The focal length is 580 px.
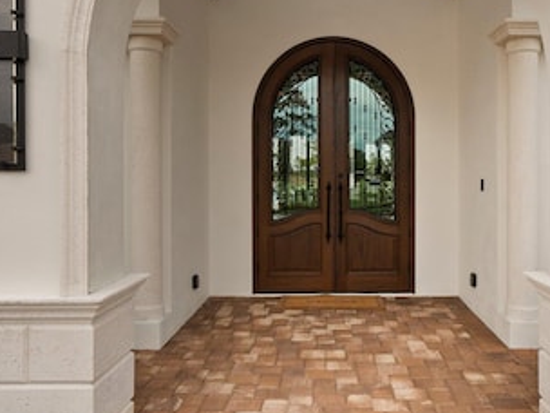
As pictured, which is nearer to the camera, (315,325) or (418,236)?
(315,325)

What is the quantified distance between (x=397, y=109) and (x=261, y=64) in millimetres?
1479

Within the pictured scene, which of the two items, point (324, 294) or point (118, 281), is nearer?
point (118, 281)

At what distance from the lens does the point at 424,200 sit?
5840 millimetres

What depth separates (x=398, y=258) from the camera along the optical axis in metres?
5.95

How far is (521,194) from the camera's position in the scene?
4246 mm

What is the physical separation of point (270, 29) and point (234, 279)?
2.60 metres

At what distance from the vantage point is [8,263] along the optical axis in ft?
9.26

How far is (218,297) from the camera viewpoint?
6100 millimetres

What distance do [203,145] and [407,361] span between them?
9.81 ft

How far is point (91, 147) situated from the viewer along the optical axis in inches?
111

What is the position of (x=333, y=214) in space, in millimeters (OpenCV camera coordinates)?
(624, 76, 5981)

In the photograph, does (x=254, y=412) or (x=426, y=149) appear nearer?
(x=254, y=412)

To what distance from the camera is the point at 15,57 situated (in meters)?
2.69

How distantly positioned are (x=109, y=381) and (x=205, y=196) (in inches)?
124

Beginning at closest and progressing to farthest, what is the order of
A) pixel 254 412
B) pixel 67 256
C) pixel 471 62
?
pixel 67 256
pixel 254 412
pixel 471 62

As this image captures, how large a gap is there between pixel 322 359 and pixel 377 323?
102 cm

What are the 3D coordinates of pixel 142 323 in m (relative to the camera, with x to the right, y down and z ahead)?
(-0.96, 0.85, 4.50)

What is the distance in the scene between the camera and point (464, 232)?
560cm

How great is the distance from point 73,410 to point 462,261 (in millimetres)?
4030

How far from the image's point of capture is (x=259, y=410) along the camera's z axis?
3313 millimetres

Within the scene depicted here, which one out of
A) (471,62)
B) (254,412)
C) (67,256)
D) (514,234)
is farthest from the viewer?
(471,62)

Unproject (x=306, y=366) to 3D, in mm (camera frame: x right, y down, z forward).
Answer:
(228, 1057, 3965)
